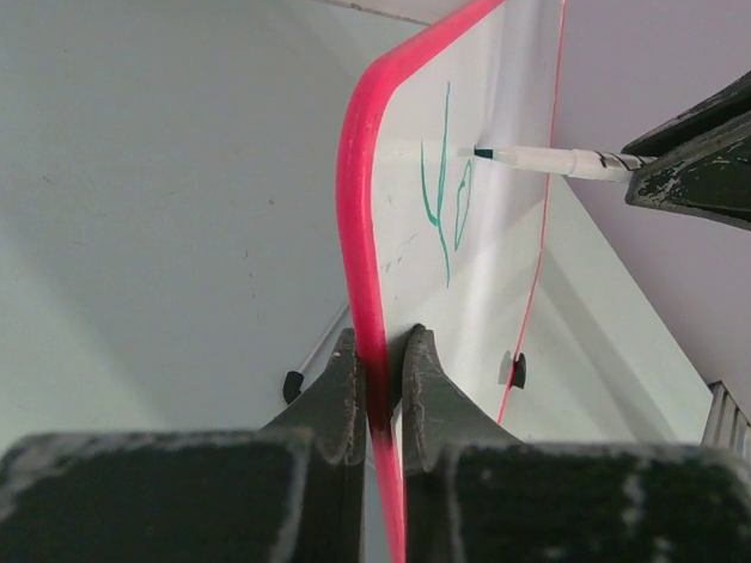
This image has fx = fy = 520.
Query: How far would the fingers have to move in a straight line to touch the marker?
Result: The gap is 0.10 metres.
